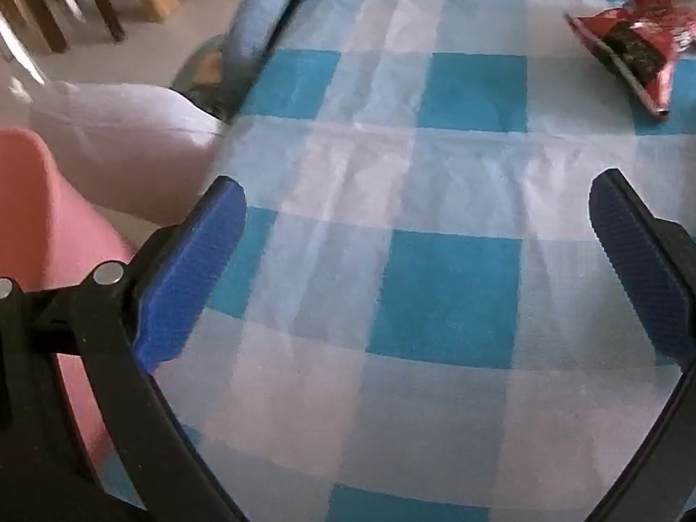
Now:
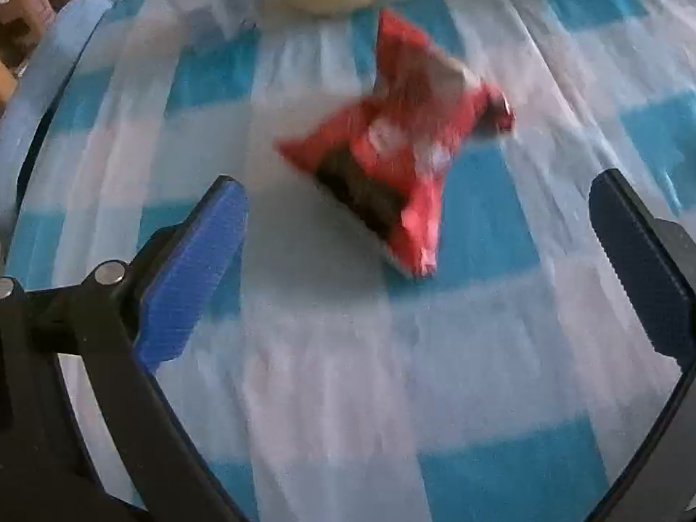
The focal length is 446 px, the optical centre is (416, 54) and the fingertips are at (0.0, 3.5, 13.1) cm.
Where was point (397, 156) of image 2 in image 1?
[660, 34]
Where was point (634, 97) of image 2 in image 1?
out of view
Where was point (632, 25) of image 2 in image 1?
out of view
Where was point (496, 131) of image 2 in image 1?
out of view
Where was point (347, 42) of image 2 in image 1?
out of view
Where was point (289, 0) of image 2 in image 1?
out of view
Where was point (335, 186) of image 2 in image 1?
[615, 47]
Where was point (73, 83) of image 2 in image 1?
out of view
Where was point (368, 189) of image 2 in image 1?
[637, 52]
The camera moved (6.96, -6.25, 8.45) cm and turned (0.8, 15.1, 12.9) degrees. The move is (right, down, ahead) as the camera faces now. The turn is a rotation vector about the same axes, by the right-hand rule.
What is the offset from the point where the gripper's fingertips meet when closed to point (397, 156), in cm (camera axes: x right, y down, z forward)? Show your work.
Same point in image 1: (660, 34)
Lens distortion: too large to triangulate
Estimated depth ≈ 14.4 cm
Right of the camera = (x - centre x) · depth / focal length = (397 - 416) · 14.4 / 446 = -0.6 cm
Down from the camera = (y - centre y) · depth / focal length = (156 - 54) · 14.4 / 446 = 3.3 cm
Offset = (right, down, depth) - fingertips = (-0.6, 3.3, 14.4) - (0.0, 3.5, 13.1) = (-0.6, -0.2, 1.3) cm
If I closed now, would that point be between the fingertips? maybe
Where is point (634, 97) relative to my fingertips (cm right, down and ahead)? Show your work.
Same point in image 1: out of view, so can't triangulate
Estimated depth ≈ 18.8 cm
Right of the camera ≈ 10.1 cm
Down from the camera ≈ 2.0 cm
Offset = (right, down, depth) - fingertips = (10.1, 2.0, 18.8) - (0.0, 3.5, 13.1) = (10.1, -1.5, 5.7) cm
If I closed now, would that point be between the fingertips? no
